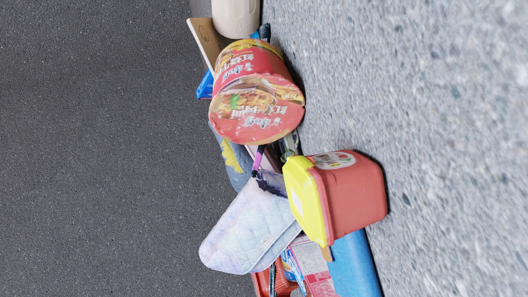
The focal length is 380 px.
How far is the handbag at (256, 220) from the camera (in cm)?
64.4
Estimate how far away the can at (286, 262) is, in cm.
83.4
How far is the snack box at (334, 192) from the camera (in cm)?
37.5
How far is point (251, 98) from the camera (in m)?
0.514
